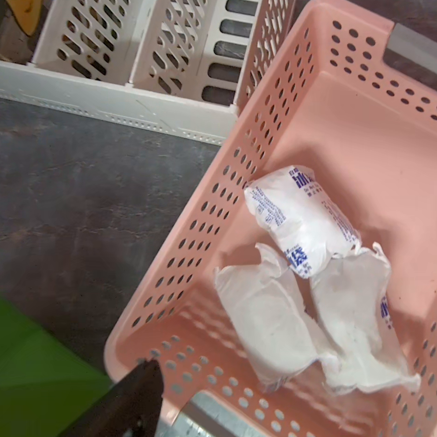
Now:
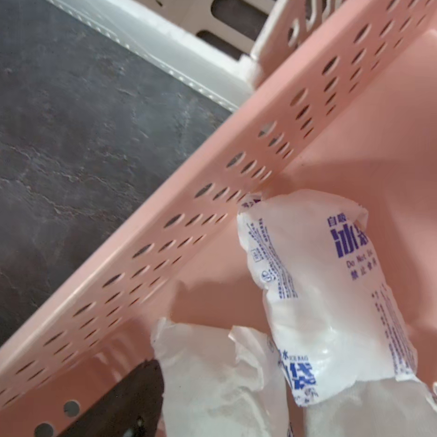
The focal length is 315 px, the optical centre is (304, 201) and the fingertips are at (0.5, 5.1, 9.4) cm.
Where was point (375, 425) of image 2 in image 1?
[348, 277]
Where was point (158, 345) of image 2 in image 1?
[218, 284]
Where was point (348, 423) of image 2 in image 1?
[334, 284]
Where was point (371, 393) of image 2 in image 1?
[344, 267]
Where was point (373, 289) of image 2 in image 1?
[322, 200]
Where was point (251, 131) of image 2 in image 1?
[240, 135]
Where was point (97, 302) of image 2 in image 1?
[177, 258]
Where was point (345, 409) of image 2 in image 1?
[332, 279]
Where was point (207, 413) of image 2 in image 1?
[254, 296]
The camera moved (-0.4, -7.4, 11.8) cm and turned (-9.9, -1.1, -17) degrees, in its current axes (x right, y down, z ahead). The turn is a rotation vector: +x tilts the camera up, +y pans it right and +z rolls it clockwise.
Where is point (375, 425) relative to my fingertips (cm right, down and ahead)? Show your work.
In image 1: (348, 277)
Lens distortion: small
With the camera's turn undone = (348, 277) rotated by (9.9, 1.1, 17) degrees = (337, 232)
Disparity in y = 232 − 425 = -193 px
Pixels from centre = 232 − 201 = 31 px
Depth = (focal length × move down − pixels from centre × move ahead) / disparity = (315 × (-7.4) − 31 × 11.8) / (-193) = (-2331 − 365.8) / (-193) = -2696.8 / (-193) = 14.0 cm
Right of the camera ≈ 3.2 cm
Down from the camera ≈ 9.3 cm
From the fingertips = (right, down, depth) − fingertips = (3.2, 9.3, 14.0) − (0.5, 5.1, 9.4) = (2.7, 4.2, 4.6) cm
Between the fingers? no
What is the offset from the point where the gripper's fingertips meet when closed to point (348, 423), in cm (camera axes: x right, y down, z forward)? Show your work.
In image 1: (334, 284)
Lens distortion: small
With the camera's turn undone = (334, 284) rotated by (9.9, 1.1, 17) degrees = (322, 234)
Disparity in y = 234 − 423 = -189 px
Pixels from centre = 234 − 201 = 33 px
Depth = (focal length × move down − pixels from centre × move ahead) / disparity = (315 × (-7.4) − 33 × 11.8) / (-189) = (-2331 − 389.4) / (-189) = -2720.4 / (-189) = 14.4 cm
Right of the camera ≈ 2.0 cm
Down from the camera ≈ 9.5 cm
From the fingertips = (right, down, depth) − fingertips = (2.0, 9.5, 14.4) − (0.5, 5.1, 9.4) = (1.5, 4.4, 5.0) cm
Between the fingers? no
